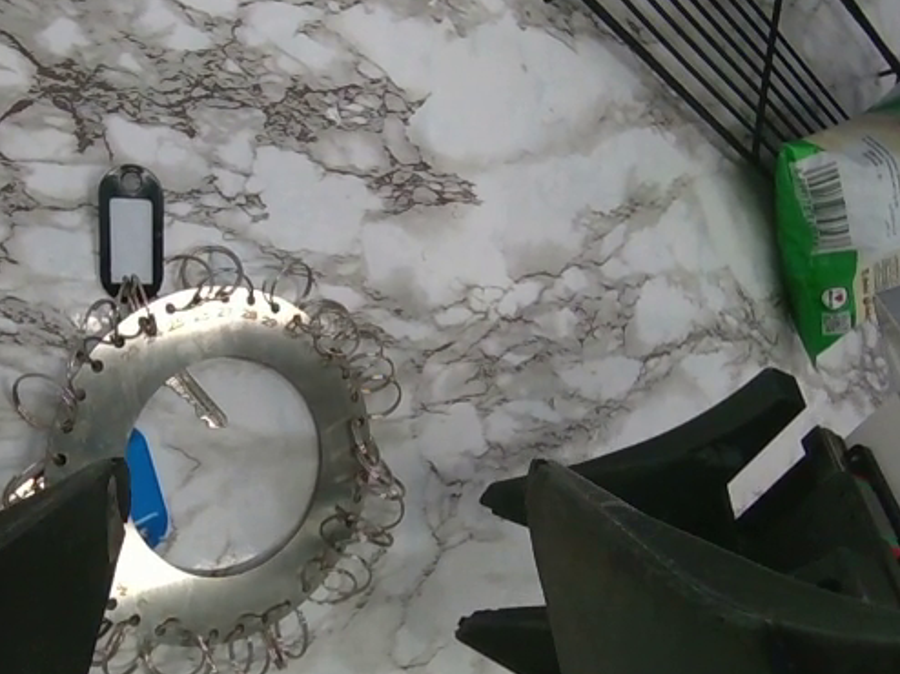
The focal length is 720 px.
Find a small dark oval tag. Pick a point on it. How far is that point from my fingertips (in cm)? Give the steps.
Where the fingertips would meet: pixel (324, 475), depth ≈ 14.9 cm
Small dark oval tag: pixel (128, 241), depth ≈ 25.3 cm
Forward = object depth - fingertip depth = 25.3 - 14.9 = 10.4 cm
Right of the fingertips ≈ -7.4 cm
Down from the fingertips ≈ -7.0 cm
Distance = √(forward² + right² + down²) = √(10.4² + (-7.4)² + (-7.0)²) = 14.6 cm
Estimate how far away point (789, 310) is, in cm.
55.5
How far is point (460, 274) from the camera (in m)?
0.352
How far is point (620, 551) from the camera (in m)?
0.099
